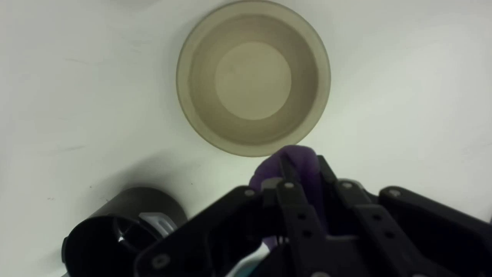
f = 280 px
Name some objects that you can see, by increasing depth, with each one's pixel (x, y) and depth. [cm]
- beige bowl: [253, 77]; 32.0 cm
- black mug: [107, 243]; 33.9 cm

